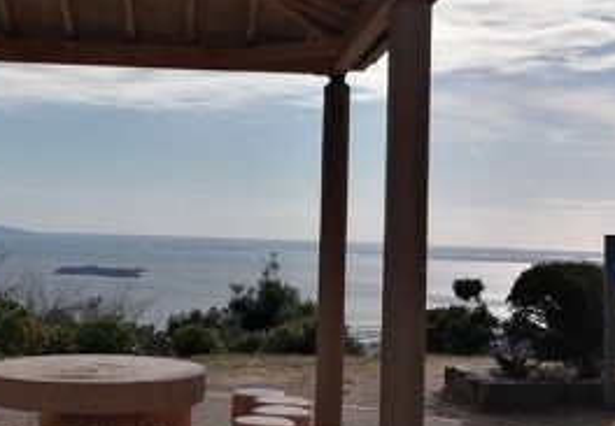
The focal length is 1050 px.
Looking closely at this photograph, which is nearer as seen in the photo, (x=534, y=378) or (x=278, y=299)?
(x=534, y=378)

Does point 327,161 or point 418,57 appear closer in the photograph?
point 418,57

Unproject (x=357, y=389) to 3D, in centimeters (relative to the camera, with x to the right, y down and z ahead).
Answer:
(60, 214, 1289)

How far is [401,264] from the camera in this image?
5.53 m

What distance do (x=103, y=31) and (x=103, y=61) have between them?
0.25 metres

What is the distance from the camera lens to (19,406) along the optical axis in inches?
258

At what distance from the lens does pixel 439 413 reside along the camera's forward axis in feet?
39.6

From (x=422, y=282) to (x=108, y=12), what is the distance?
3934 mm

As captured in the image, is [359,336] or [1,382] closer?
[1,382]

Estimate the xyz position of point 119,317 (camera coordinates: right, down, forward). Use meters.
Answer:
(-3.33, 1.85, 18.63)

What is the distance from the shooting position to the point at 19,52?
345 inches

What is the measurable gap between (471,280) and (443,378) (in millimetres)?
3070

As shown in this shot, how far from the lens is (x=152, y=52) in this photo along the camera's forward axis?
8.68m

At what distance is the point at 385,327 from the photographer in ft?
18.2

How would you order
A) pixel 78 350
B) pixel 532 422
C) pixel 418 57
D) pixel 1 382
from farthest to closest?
pixel 78 350
pixel 532 422
pixel 1 382
pixel 418 57

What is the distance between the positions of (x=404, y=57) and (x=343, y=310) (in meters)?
3.37

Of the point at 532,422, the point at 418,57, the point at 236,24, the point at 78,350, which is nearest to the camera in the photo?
the point at 418,57

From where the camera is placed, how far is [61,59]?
8673 mm

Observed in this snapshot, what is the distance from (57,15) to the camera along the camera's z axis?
8339mm

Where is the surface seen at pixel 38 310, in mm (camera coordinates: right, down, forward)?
(-5755, 2080, 22405)

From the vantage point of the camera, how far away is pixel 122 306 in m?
23.3

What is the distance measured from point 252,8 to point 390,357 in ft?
10.9

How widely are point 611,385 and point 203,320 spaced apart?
368 inches
